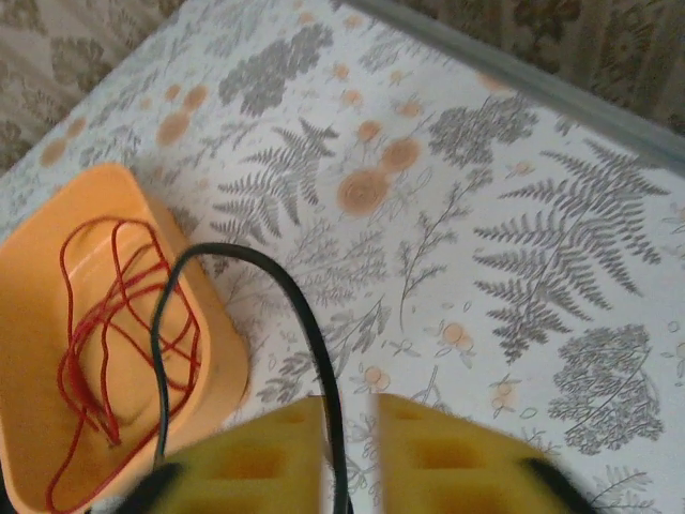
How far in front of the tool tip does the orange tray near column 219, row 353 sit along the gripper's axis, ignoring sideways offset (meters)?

0.134 metres.

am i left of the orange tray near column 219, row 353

Nope.

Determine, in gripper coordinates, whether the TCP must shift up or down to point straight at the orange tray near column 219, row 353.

Down.

